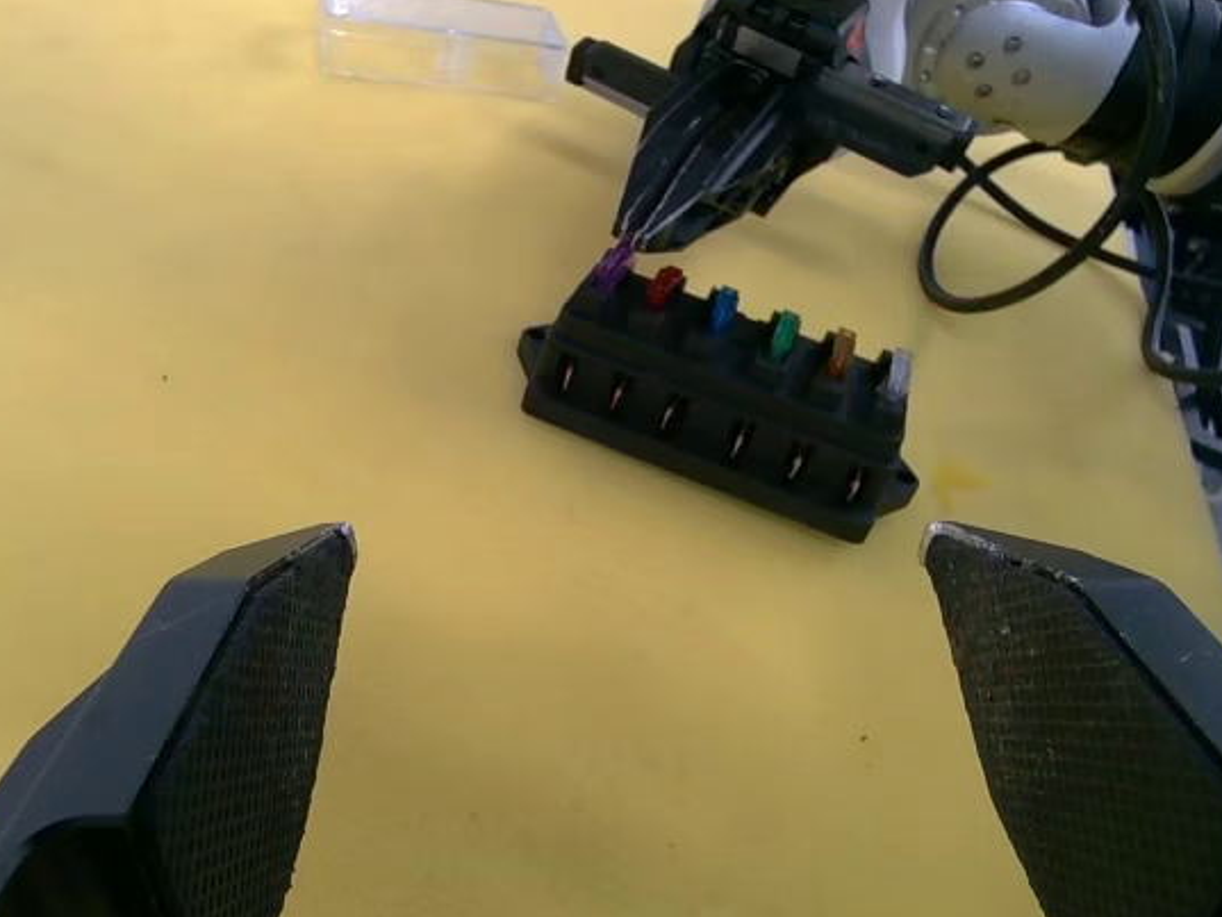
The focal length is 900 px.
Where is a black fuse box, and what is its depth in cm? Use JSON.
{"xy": [688, 387], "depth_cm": 22.6}
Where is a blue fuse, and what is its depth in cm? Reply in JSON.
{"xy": [724, 296], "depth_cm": 23.0}
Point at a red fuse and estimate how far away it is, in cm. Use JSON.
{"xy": [670, 281], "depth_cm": 23.1}
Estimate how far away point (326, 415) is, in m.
0.23
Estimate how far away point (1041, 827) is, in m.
0.08
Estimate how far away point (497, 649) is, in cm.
19.4
